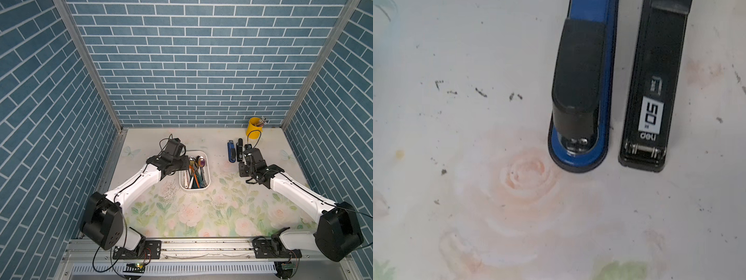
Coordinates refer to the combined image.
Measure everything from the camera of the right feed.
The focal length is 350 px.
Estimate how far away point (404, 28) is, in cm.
26.8
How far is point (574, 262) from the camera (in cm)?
23.0
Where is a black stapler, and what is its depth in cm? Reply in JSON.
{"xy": [662, 49], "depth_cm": 22.2}
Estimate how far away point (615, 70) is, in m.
0.269
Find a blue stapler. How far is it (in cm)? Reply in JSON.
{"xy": [584, 59], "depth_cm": 20.5}
